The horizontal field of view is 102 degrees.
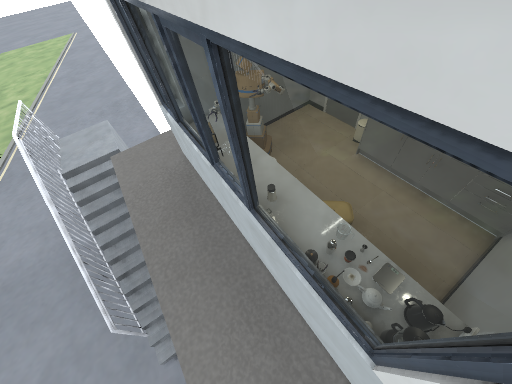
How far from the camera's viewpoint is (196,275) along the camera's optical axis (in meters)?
2.758

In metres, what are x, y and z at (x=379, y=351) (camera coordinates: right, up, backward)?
(0.662, -0.855, -1.115)

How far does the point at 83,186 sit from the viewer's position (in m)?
4.564

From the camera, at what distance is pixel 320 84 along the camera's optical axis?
0.494 meters

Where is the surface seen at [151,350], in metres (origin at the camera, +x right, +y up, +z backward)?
(-2.083, -3.159, -4.144)

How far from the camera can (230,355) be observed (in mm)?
2202

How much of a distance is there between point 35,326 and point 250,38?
23.880 feet

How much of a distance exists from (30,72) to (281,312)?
23.917 m

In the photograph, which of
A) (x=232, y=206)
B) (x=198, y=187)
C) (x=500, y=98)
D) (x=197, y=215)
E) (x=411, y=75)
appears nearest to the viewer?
(x=500, y=98)

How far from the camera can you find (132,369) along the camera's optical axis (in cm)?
399.3

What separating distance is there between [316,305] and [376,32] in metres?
1.628

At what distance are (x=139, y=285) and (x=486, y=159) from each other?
5.067 m

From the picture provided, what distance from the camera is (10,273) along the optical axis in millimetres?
5550

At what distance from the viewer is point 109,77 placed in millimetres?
13267

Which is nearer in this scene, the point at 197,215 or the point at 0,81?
the point at 197,215

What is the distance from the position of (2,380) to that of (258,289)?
586.9cm

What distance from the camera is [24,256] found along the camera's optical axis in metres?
5.825

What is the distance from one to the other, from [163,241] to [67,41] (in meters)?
28.197

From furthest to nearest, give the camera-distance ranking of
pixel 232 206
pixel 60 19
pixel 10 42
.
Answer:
pixel 60 19, pixel 10 42, pixel 232 206

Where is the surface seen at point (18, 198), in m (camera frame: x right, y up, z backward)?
(-8.353, -0.229, -7.312)

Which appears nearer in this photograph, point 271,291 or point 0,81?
point 271,291

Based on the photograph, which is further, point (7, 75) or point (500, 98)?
point (7, 75)

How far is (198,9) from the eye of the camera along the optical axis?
0.722m
